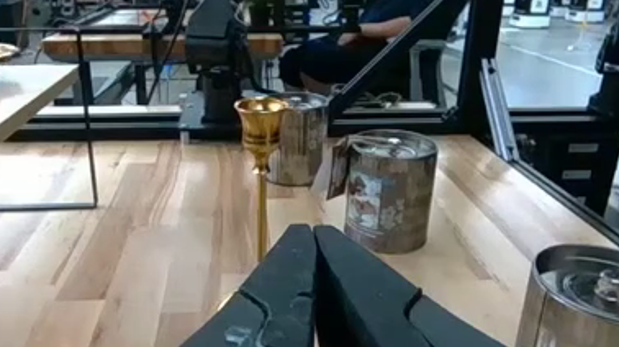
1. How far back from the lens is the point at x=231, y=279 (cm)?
It's roughly 43.5 centimeters from the lens.
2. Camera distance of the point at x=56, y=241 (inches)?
18.7 inches.
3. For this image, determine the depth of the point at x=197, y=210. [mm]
Maybe 544 millimeters.
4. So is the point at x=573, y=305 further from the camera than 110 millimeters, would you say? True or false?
true
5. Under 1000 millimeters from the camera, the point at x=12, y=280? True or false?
true
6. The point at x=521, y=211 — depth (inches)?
22.7 inches or so.
